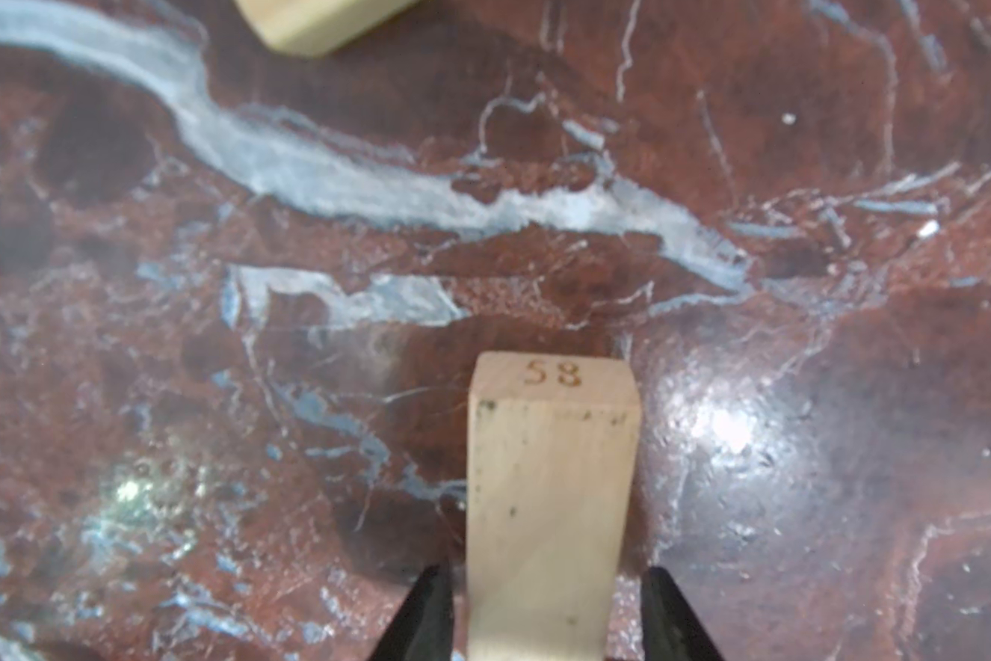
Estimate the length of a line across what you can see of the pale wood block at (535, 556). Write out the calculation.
Actual span ≈ 2.4 cm
Edges: (467, 552), (618, 561)
Apparent span = √((618 - 467)² + (561 - 552)²) = 151 px
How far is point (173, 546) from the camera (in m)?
0.10
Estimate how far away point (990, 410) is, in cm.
9.0
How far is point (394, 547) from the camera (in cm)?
9.7
